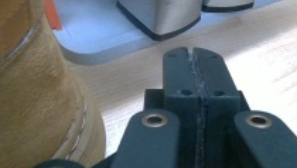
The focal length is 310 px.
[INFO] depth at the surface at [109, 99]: 206 mm
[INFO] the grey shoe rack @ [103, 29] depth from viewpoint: 229 mm
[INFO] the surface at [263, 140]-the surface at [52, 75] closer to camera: The surface at [263, 140]
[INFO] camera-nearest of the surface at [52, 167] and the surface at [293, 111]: The surface at [52, 167]
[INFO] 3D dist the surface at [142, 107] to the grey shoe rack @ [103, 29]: 68 mm
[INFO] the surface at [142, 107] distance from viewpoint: 206 mm
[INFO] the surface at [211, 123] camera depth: 85 mm
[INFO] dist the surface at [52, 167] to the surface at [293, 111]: 199 mm
